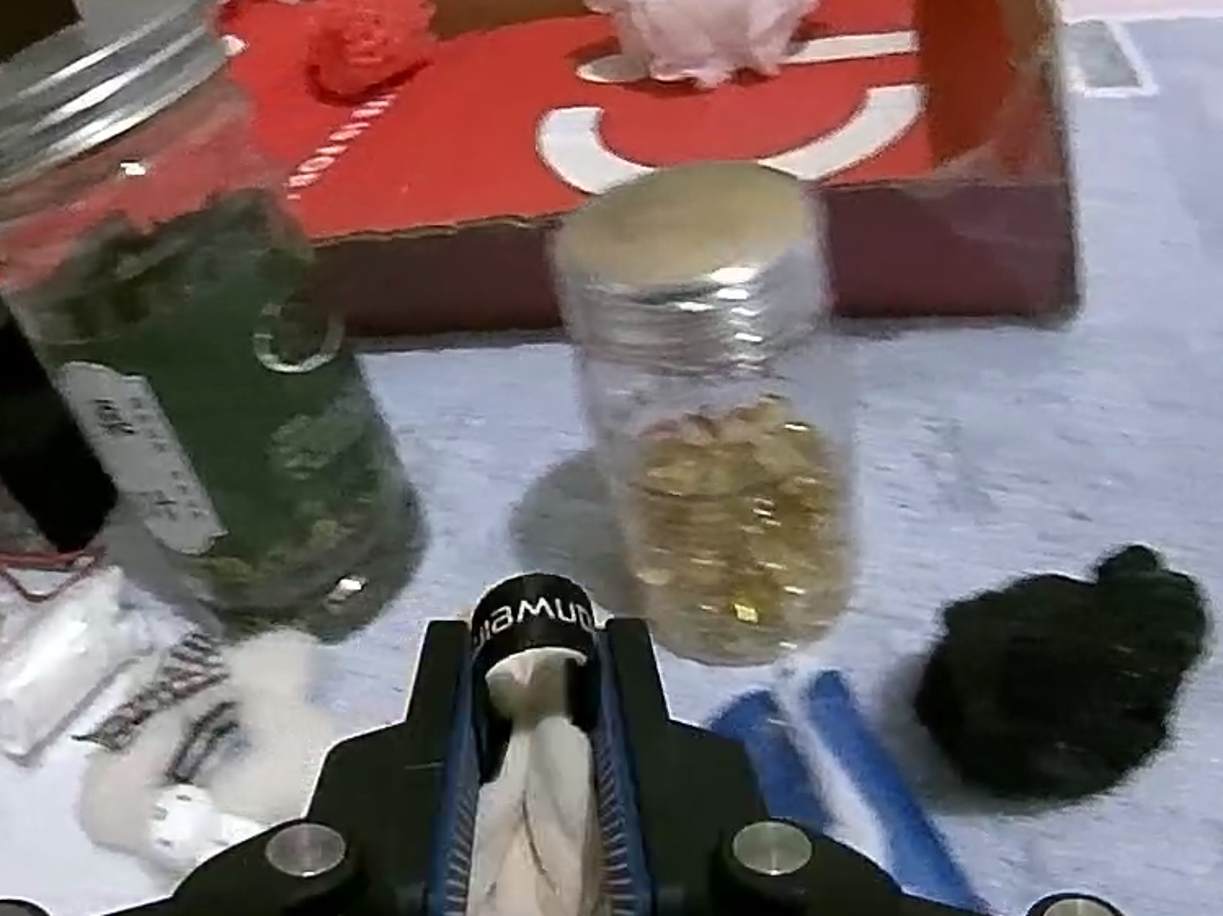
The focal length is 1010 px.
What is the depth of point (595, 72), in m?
0.393
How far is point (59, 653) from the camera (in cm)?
20.0
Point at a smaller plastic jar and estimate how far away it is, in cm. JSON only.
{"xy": [694, 286], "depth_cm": 13.2}
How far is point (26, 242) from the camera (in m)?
0.150
